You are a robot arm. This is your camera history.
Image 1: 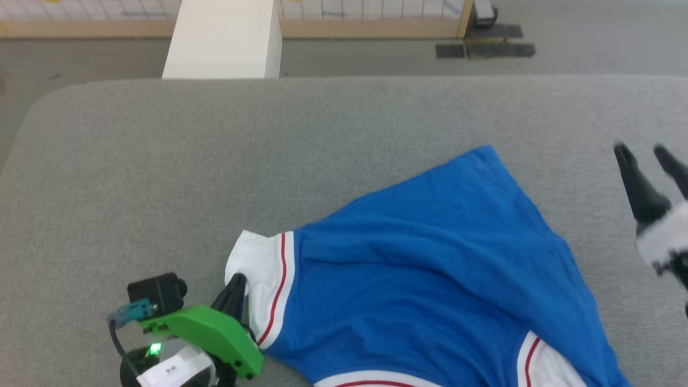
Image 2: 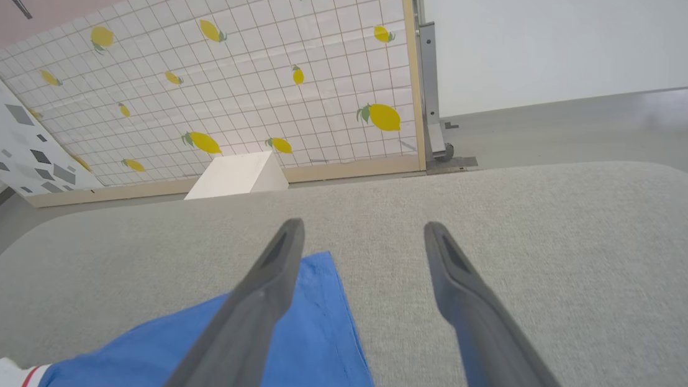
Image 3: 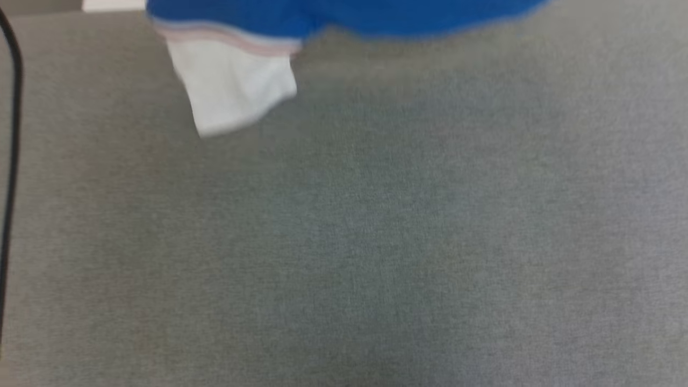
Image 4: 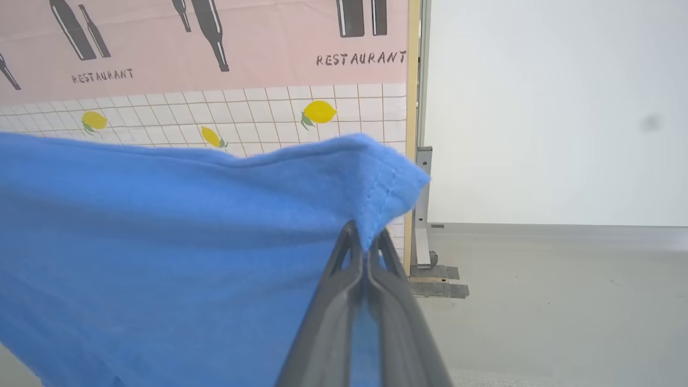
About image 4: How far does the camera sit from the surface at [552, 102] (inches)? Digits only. 29.9
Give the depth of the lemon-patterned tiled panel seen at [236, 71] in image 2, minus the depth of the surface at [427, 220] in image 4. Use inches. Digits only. -8.6
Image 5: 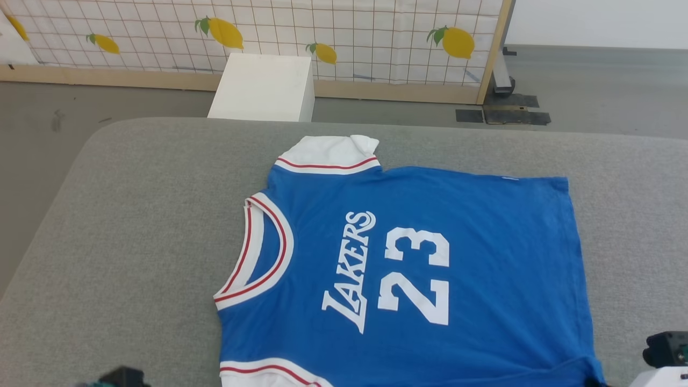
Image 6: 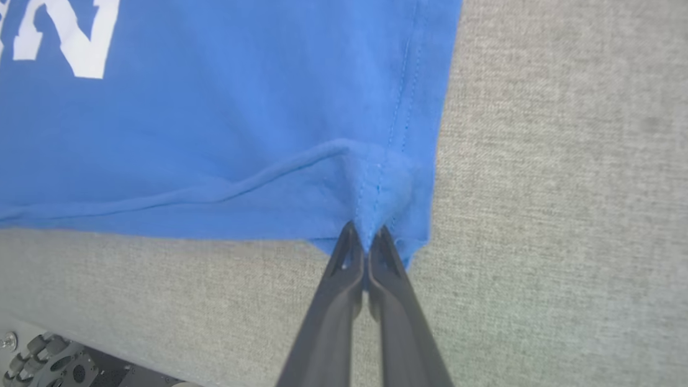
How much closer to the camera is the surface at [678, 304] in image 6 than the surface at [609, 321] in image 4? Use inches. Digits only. 27.3
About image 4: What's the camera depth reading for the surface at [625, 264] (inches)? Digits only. 36.2
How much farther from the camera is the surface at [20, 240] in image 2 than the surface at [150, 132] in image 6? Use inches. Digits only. 15.9
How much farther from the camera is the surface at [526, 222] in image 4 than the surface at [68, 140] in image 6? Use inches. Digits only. 33.1
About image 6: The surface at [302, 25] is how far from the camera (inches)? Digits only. 5.2
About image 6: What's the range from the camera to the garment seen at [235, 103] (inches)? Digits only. 5.5
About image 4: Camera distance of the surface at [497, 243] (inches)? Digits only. 41.1
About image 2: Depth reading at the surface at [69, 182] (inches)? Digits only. 51.3
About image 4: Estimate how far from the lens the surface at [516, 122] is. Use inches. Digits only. 31.7
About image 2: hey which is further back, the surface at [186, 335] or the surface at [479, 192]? surface at [479, 192]
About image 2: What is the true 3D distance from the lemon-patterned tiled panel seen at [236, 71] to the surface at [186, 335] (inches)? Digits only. 29.0
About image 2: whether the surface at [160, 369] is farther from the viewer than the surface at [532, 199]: no
